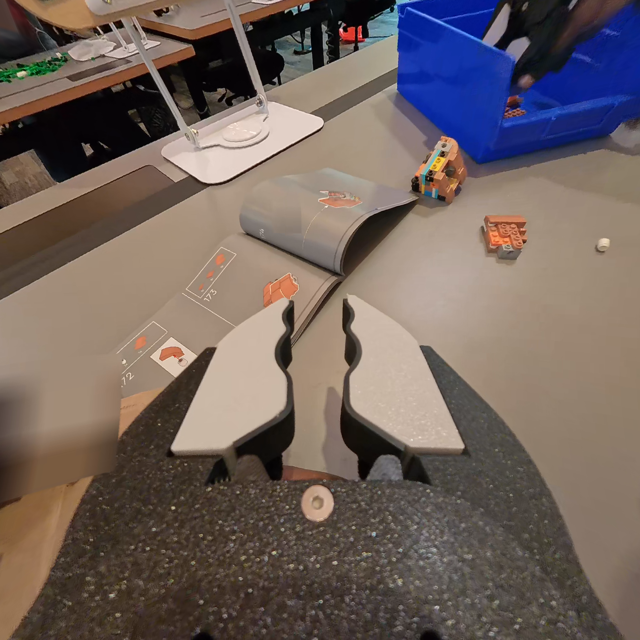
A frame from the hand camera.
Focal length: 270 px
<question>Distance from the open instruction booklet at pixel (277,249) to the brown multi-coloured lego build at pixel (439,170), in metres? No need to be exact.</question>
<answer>0.19 m</answer>
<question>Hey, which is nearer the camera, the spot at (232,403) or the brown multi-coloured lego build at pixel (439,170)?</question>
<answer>The spot at (232,403)</answer>
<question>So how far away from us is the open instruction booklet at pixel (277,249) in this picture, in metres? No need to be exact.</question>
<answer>0.27 m</answer>
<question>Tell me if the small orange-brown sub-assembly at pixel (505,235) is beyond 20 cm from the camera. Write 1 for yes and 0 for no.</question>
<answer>1</answer>
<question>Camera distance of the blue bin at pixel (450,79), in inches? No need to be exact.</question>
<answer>13 in</answer>
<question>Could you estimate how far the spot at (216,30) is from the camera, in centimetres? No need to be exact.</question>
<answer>124 cm</answer>
